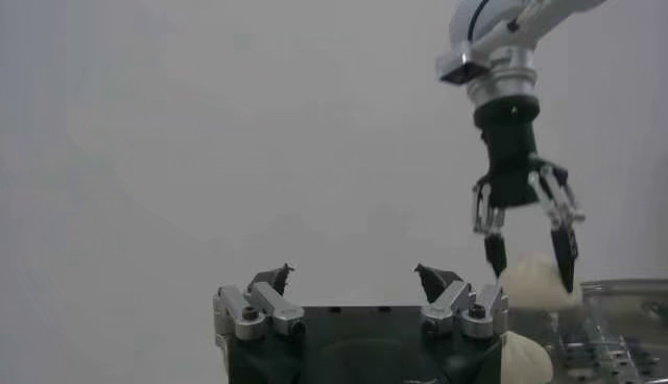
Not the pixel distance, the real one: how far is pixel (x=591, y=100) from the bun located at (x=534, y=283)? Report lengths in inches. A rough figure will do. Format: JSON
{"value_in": 25}
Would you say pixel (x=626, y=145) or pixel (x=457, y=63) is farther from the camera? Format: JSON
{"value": "pixel (x=626, y=145)"}
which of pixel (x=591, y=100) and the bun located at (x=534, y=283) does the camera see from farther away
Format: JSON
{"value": "pixel (x=591, y=100)"}
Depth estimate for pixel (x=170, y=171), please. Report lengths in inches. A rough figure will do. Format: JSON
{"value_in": 26}
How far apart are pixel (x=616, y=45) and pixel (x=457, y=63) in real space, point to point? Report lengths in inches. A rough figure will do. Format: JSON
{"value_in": 27}
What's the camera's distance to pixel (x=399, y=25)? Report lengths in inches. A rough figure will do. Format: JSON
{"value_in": 28}
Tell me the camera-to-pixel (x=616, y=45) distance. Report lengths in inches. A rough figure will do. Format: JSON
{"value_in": 30}
